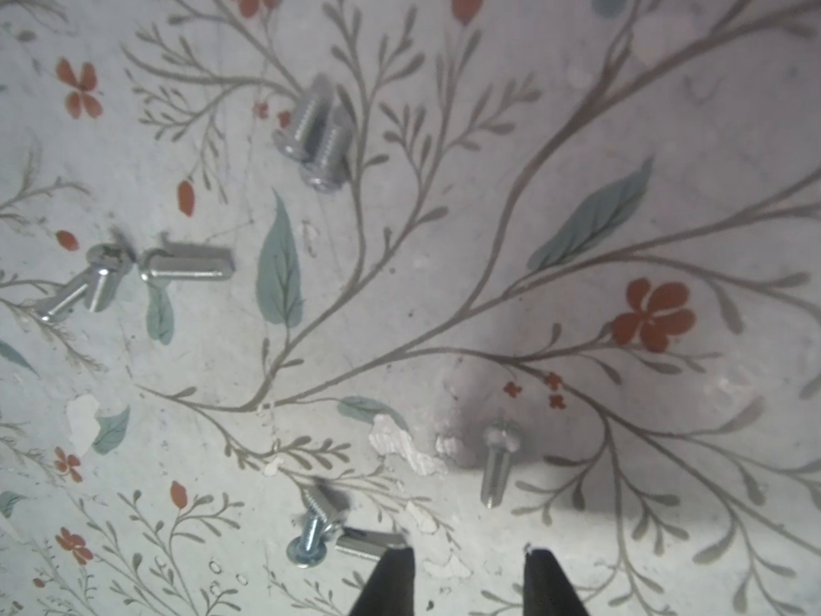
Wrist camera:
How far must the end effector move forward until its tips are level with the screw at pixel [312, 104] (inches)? 1.5 inches
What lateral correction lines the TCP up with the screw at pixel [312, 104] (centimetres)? 3.4 centimetres to the left
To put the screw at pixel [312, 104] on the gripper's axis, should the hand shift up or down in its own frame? up
